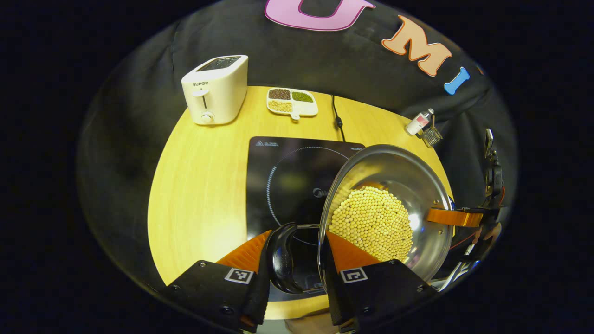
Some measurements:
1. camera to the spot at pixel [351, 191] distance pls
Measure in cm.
20.7 centimetres
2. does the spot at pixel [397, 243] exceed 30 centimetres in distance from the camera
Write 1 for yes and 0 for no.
0
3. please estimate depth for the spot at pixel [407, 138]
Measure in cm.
49.3 centimetres
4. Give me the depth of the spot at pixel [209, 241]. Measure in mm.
185 millimetres
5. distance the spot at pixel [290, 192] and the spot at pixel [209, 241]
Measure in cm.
17.0 centimetres
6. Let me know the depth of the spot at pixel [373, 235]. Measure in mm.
175 millimetres
